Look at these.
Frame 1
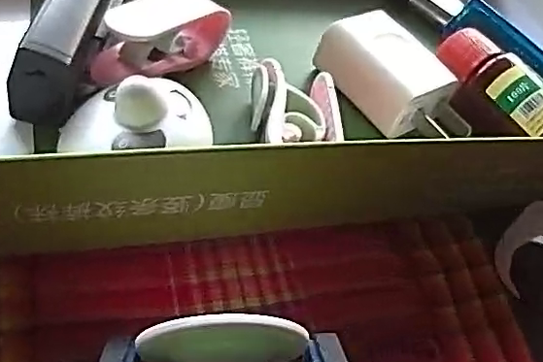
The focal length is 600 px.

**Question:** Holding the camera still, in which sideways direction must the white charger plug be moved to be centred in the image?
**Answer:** Left

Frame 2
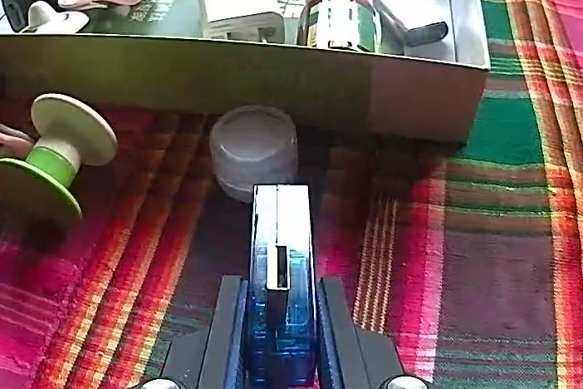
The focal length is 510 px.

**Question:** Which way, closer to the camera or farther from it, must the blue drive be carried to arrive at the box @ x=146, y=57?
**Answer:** Farther

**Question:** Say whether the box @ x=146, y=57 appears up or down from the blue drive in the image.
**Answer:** Up

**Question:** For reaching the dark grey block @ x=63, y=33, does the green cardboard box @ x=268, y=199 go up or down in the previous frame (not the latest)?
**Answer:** Up

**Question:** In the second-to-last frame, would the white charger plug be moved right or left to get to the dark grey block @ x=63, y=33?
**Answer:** Left

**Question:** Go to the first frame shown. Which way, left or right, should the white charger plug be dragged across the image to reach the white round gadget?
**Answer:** Left

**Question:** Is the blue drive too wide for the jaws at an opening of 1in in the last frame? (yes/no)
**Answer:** No

